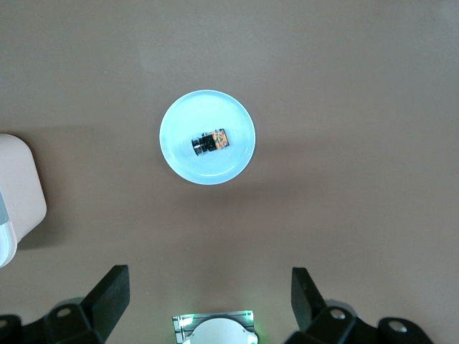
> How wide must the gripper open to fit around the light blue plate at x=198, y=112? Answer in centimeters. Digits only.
18.5
